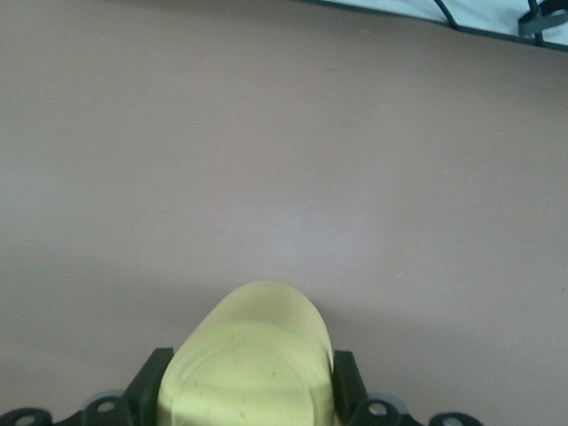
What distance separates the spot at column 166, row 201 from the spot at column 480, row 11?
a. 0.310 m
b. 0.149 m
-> a
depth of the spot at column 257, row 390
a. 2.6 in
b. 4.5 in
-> b
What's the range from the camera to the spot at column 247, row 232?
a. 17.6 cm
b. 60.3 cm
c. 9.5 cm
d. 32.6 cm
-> d
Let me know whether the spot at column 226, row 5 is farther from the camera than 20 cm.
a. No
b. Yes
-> b
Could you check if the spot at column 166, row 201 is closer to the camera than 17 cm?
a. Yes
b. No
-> b
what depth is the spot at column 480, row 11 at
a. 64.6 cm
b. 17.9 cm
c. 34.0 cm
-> c
